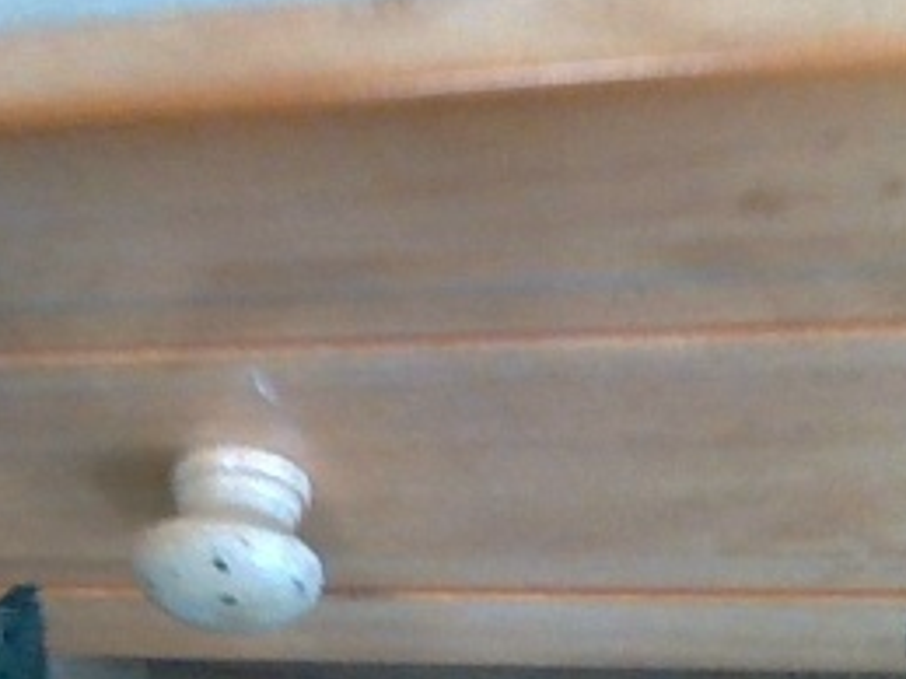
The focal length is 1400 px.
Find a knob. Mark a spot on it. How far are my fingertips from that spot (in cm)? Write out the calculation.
Where the fingertips would meet: pixel (467, 624), depth: about 10.0 cm
Knob: pixel (229, 565), depth: about 16.9 cm
Ahead = object depth - fingertip depth = 16.9 - 10.0 = 6.9 cm
Right of the fingertips: about -2.4 cm
Down from the fingertips: about 0.8 cm
Straight-line distance = sqrt(ahead^2 + right^2 + down^2) = sqrt(6.9^2 + (-2.4)^2 + 0.8^2) = 7.3 cm
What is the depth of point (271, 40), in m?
0.130
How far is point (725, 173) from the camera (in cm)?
12.9
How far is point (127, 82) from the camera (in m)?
0.132
